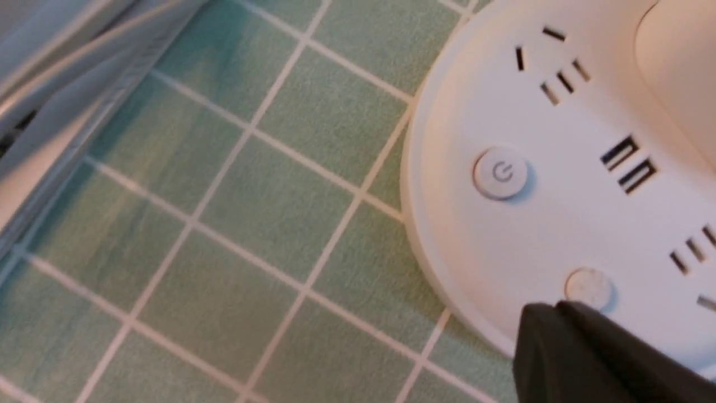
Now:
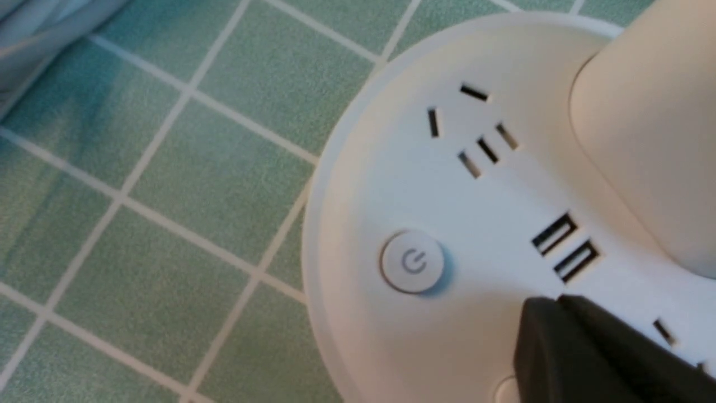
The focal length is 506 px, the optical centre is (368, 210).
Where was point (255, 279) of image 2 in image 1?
[358, 198]
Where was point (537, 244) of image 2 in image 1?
[605, 161]
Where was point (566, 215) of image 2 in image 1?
[629, 137]
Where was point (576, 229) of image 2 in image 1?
[638, 150]
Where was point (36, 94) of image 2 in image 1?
[180, 43]
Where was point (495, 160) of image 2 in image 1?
[572, 90]
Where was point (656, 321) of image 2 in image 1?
[705, 227]
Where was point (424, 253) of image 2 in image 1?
[511, 165]
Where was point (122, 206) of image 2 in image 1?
[251, 135]
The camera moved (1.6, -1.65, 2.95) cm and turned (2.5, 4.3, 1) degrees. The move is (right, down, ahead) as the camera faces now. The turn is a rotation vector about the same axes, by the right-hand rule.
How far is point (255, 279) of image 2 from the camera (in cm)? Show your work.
Same point in image 1: (358, 198)
Lens distortion: small
Without the rotation = (358, 198) rotated by (-2.5, -4.3, -1) degrees = (320, 221)
Disparity in x = 320 - 255 = 65 px
Pixels from centre = 320 - 368 = -48 px
Depth = (focal length * move right - pixels from centre * move ahead) / disparity = (506 * 1.6 - (-48) * 2.95) / 65 = (809.6 - (-141.6)) / 65 = 951.2 / 65 = 14.6 cm
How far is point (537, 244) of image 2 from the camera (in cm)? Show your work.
Same point in image 1: (605, 161)
Lens distortion: small
Without the rotation = (605, 161) rotated by (-2.5, -4.3, -1) degrees = (559, 181)
Disparity in y = 181 - 244 = -63 px
Pixels from centre = 181 - 210 = -29 px
Depth = (focal length * move down - pixels from centre * move ahead) / disparity = (506 * (-1.65) - (-29) * 2.95) / (-63) = (-834.9 - (-85.55)) / (-63) = -749.35 / (-63) = 11.9 cm
